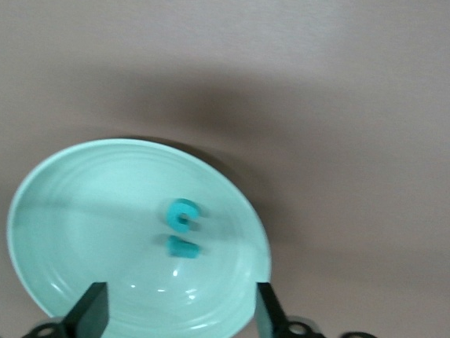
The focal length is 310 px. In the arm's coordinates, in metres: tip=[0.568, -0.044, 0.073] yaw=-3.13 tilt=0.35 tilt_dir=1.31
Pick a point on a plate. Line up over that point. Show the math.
Plate: pixel (89, 211)
Going straight down, the gripper lands at: (196, 219)
Gap right in the image ≈ -0.084 m
Gap up in the image ≈ 0.003 m
Image right, in the arm's axes = (cos(yaw), sin(yaw)) = (cos(-3.13), sin(-3.13)) = (-1.000, -0.012)
Image up, in the arm's axes = (-sin(yaw), cos(yaw)) = (0.012, -1.000)
Move = gap right · image right + gap up · image up = -0.084 · (-1.000, -0.012) + 0.003 · (0.012, -1.000) = (0.084, -0.002) m
New position = tip + move = (0.568, -0.044) + (0.084, -0.002) = (0.652, -0.046) m
Length of the move = √(0.084² + (-0.002)²) = 0.084 m
Already lined up (within 0.02 m)? 0.084 ≥ 0.02, so no
